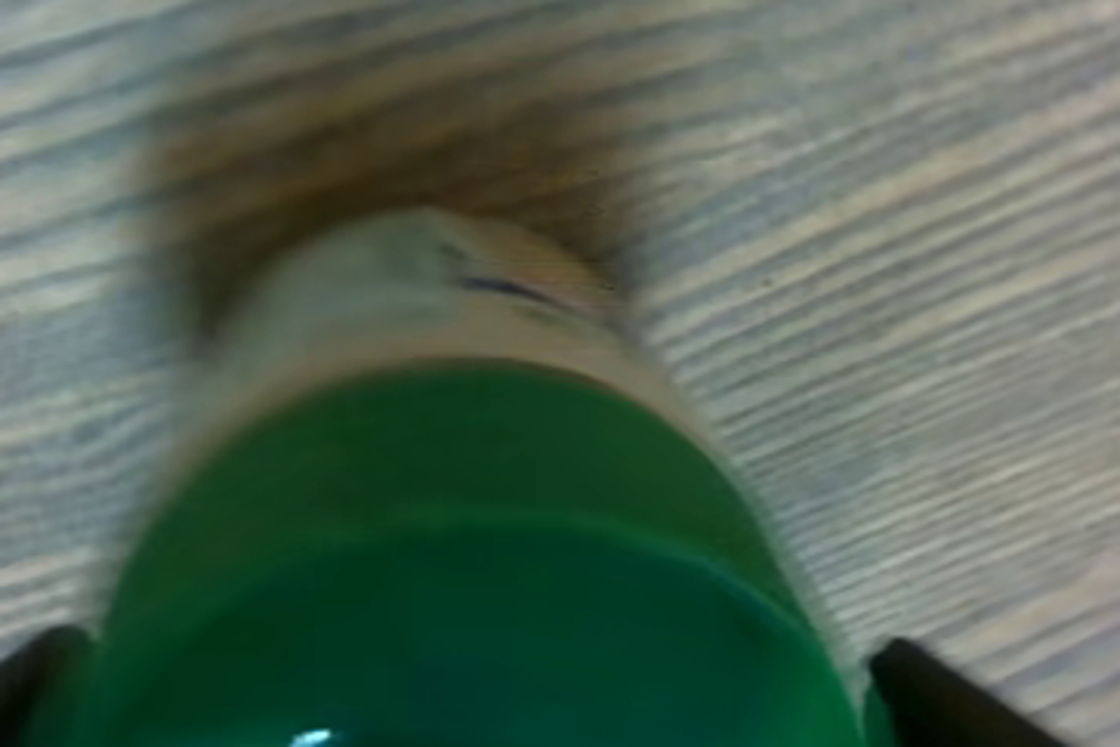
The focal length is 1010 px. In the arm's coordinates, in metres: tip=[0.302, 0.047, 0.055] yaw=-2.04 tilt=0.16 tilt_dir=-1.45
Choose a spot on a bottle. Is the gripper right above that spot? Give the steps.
Bottle: at (461, 662)
Going straight down, the gripper lands at: (450, 407)
Offset right in the picture ~ -0.005 m
Offset up in the picture ~ 0.021 m, ignoring height (the point only appears below the landing spot because of the viewpoint)
Picture right, in the arm's axes = (cos(yaw), sin(yaw)) = (cos(-2.04), sin(-2.04)) = (-0.452, -0.892)
Picture up, in the arm's axes = (-sin(yaw), cos(yaw)) = (0.892, -0.452)
Move = offset right * picture right + offset up * picture up = -0.005 * (-0.452, -0.892) + 0.021 * (0.892, -0.452) = (0.021, -0.005) m
New position = tip + move = (0.302, 0.047) + (0.021, -0.005) = (0.323, 0.042) m
Length of the move = sqrt(0.021**2 + (-0.005)**2) = 0.022 m
Lined up (within 0.02 m)? 0.022 >= 0.02, so no
